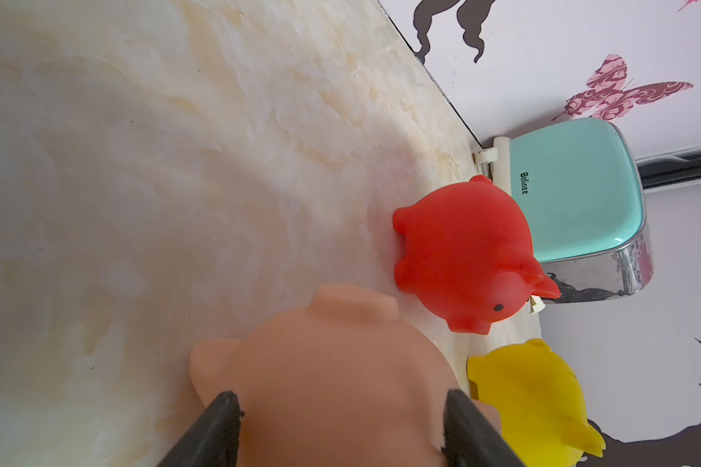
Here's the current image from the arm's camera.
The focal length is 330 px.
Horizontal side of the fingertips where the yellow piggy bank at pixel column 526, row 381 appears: right
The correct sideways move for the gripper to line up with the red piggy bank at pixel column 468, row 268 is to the right.
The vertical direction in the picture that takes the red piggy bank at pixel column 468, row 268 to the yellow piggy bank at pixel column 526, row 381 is down.
